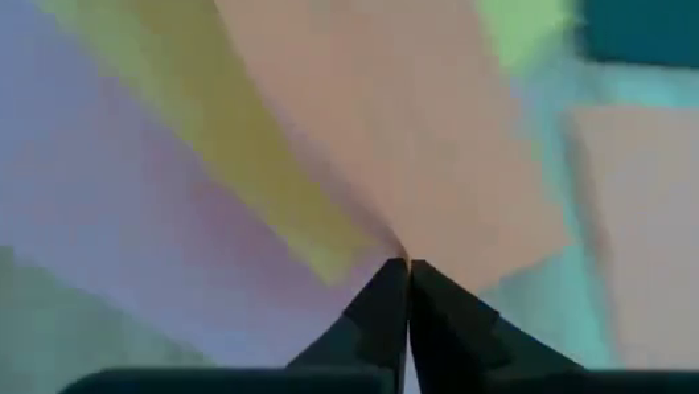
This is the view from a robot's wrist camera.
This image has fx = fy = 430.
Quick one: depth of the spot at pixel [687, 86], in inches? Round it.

15 in.

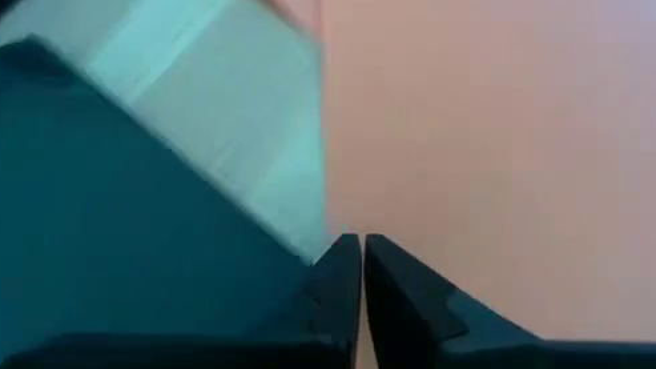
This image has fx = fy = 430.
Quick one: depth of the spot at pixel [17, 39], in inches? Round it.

5 in.

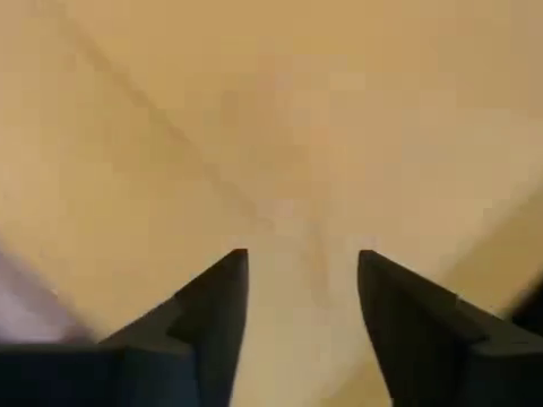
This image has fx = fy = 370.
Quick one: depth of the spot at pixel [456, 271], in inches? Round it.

6 in.

